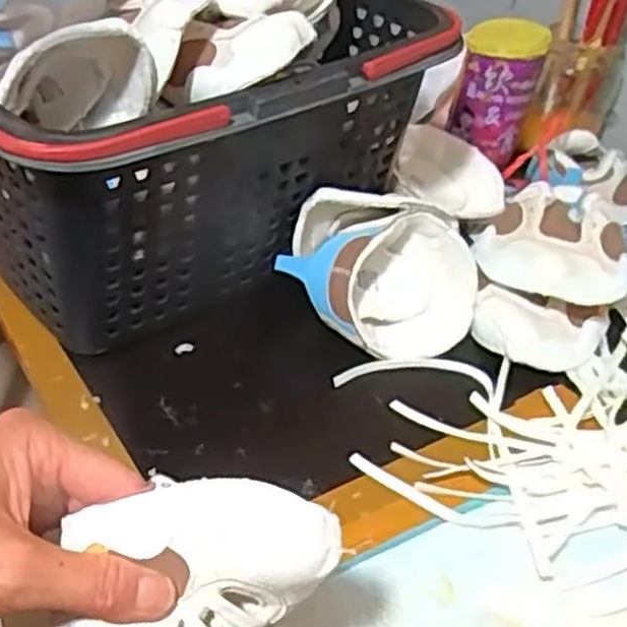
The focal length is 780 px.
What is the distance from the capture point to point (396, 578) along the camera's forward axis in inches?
16.97

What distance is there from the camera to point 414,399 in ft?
1.76

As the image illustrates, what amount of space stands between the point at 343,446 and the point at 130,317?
0.16 meters

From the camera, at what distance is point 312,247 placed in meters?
0.58

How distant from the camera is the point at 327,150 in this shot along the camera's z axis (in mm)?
559

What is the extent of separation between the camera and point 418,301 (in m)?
0.59

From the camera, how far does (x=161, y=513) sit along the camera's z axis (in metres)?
0.28

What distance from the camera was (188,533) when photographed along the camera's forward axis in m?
0.28

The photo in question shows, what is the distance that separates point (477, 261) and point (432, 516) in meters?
0.20

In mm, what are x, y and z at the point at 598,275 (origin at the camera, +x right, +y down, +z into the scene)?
(182, -26, 569)

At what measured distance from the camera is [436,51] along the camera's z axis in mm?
551

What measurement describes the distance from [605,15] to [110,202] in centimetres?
49.5

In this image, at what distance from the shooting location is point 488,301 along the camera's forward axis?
58.9 centimetres

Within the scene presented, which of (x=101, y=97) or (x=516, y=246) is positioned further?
(x=516, y=246)

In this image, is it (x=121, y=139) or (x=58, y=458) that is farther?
(x=121, y=139)

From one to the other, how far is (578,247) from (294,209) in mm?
193

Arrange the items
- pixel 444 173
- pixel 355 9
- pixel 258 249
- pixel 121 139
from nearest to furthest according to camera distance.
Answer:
pixel 121 139
pixel 258 249
pixel 355 9
pixel 444 173

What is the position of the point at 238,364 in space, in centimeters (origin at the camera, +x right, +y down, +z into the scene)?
(-5.4, 3.5, 54.4)

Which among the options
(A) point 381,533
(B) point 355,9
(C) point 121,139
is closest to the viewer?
(C) point 121,139

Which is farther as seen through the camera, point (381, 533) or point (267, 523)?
point (381, 533)

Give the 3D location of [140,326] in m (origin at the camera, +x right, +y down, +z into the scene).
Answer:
(-0.120, 0.009, 0.531)

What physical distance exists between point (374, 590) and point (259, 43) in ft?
1.03

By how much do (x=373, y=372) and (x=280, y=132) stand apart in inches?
6.82
